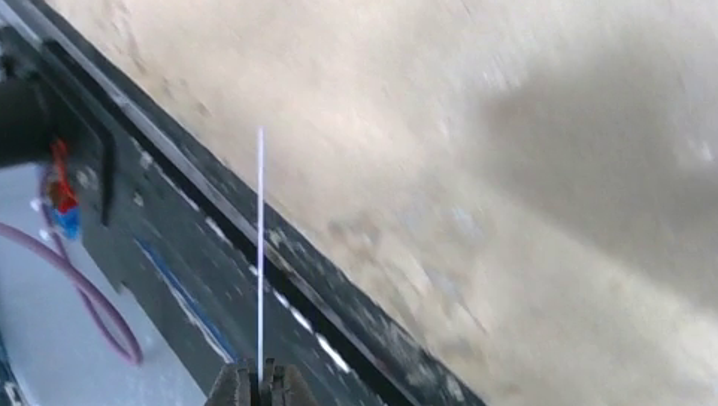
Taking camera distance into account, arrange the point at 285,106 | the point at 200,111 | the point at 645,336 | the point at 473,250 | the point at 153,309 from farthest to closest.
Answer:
the point at 153,309, the point at 200,111, the point at 285,106, the point at 473,250, the point at 645,336

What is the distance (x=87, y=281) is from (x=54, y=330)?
0.571ft

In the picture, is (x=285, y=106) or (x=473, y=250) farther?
(x=285, y=106)

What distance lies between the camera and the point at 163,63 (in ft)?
1.070

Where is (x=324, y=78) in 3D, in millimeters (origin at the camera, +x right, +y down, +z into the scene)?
(-13, -45, 239)

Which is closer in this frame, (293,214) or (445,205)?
(445,205)

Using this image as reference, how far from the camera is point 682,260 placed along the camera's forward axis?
0.162 metres

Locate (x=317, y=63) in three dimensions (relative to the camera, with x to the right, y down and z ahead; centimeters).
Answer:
(-1.6, -5.1, 24.0)

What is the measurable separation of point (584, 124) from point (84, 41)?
333mm

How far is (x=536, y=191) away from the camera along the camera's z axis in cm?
18.6

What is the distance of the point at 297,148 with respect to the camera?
0.853ft

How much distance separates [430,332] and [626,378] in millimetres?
68

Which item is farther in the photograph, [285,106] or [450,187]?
[285,106]

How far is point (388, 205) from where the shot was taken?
23.0 centimetres

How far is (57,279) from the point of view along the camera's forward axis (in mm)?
563

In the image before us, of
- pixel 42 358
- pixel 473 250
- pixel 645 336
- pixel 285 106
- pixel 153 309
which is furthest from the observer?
pixel 42 358

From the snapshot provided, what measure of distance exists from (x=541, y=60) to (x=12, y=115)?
37.5cm

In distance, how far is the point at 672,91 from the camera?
0.510 feet

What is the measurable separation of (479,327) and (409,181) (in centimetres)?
5.2

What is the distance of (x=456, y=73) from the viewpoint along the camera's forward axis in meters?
0.196

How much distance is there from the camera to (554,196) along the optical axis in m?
0.183

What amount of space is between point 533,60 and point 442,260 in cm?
7.1

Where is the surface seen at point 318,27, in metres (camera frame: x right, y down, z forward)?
(-0.015, -0.063, 0.234)
